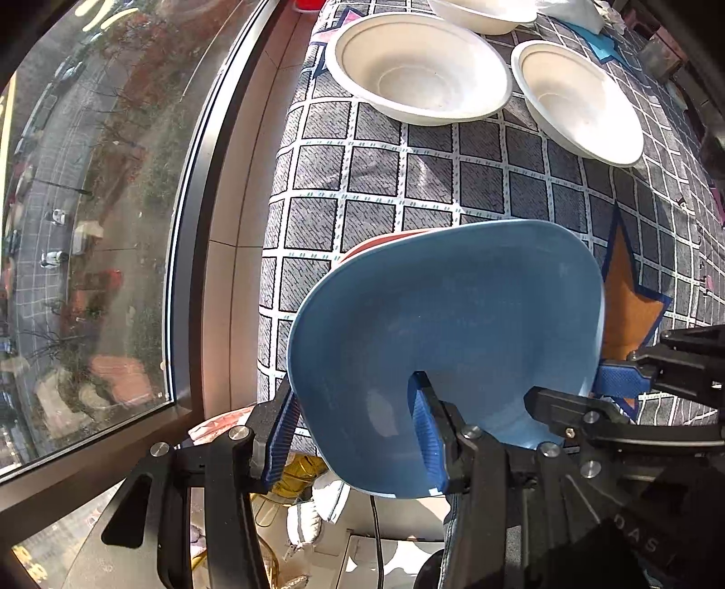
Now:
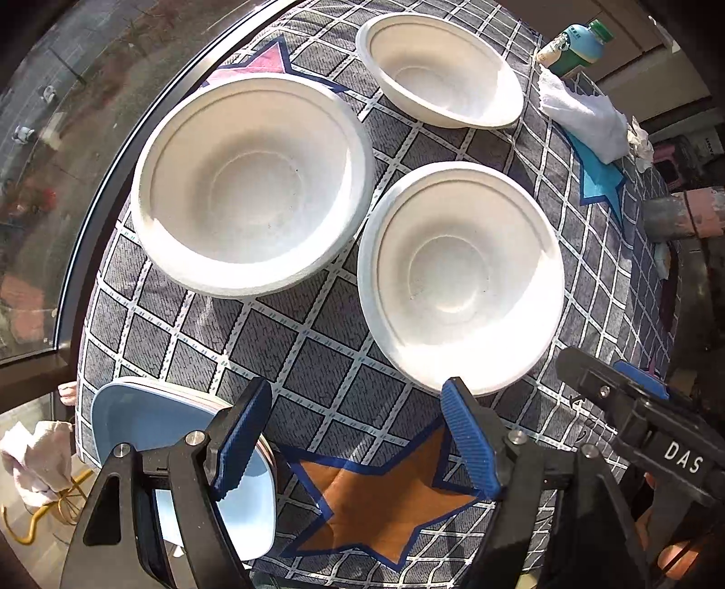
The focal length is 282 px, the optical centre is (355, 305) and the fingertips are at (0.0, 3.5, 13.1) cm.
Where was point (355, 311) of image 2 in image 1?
[527, 146]
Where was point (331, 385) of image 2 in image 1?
[542, 204]
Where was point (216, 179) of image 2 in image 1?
[379, 86]
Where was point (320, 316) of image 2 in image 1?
[509, 154]
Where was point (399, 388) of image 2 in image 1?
[581, 196]
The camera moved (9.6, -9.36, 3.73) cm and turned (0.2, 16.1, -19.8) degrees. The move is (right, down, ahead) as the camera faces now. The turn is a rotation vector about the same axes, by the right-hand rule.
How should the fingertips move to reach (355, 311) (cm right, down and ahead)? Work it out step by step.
Match in image 1: (527, 146)
Lens distortion: too large to triangulate
Depth ~ 19.1 cm
Right of the camera = (x - centre x) * depth / focal length = (355 - 355) * 19.1 / 282 = 0.0 cm
Down from the camera = (y - centre y) * depth / focal length = (311 - 305) * 19.1 / 282 = 0.4 cm
Offset = (right, down, depth) - fingertips = (0.0, 0.4, 19.1) - (0.0, 3.5, 13.1) = (0.0, -3.1, 6.0) cm
Is that point where the fingertips would close? no
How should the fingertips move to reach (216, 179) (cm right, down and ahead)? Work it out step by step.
Match in image 1: (379, 86)
Lens distortion: too large to triangulate
Depth ~ 16.0 cm
Right of the camera ~ -9.4 cm
Down from the camera ~ -8.5 cm
Offset = (right, down, depth) - fingertips = (-9.4, -8.5, 16.0) - (0.0, 3.5, 13.1) = (-9.4, -12.0, 2.9) cm
Is that point where the fingertips would close? no
